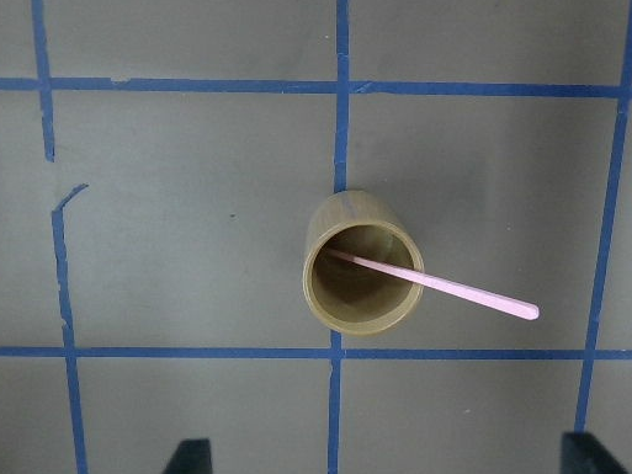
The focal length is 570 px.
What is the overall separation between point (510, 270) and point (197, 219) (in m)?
0.28

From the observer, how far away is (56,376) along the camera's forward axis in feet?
1.78

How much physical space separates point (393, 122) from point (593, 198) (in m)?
0.19

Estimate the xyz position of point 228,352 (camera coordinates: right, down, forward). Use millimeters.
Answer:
(-81, 108, 535)

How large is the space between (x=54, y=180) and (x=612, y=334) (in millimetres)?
523

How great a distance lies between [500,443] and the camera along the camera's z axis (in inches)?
21.74

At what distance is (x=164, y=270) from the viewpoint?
0.52 metres

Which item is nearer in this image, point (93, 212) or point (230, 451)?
point (93, 212)

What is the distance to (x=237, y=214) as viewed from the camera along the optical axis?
50.3 cm

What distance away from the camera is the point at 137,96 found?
1.578 ft

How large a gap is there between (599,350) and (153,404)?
1.399ft

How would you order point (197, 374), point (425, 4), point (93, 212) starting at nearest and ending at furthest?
point (425, 4) → point (93, 212) → point (197, 374)

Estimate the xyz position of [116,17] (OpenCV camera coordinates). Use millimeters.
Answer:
(-160, -176, 466)

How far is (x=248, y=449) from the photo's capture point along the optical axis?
559 mm

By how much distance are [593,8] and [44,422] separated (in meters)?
0.62

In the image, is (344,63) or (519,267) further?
(519,267)

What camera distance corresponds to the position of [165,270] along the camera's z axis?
0.52 metres

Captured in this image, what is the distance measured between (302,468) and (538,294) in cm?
28.4

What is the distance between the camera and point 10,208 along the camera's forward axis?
50.6cm

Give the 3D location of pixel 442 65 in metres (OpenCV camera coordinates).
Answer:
(0.105, -0.142, 0.468)

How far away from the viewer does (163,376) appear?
0.54 metres

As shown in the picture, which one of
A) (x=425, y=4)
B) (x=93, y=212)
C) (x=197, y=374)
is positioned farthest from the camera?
(x=197, y=374)

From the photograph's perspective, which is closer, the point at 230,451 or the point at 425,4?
the point at 425,4
